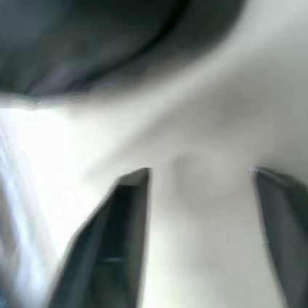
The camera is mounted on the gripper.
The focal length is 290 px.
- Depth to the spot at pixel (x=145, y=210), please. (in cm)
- 10.2 centimetres
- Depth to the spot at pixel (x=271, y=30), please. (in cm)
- 8.2 centimetres
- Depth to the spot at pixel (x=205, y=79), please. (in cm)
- 10.0 centimetres
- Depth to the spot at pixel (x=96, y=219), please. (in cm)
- 7.2 centimetres
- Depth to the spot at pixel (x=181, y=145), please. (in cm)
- 11.3 centimetres
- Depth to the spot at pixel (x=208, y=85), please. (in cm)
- 10.0 centimetres
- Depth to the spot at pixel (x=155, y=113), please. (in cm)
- 12.0 centimetres
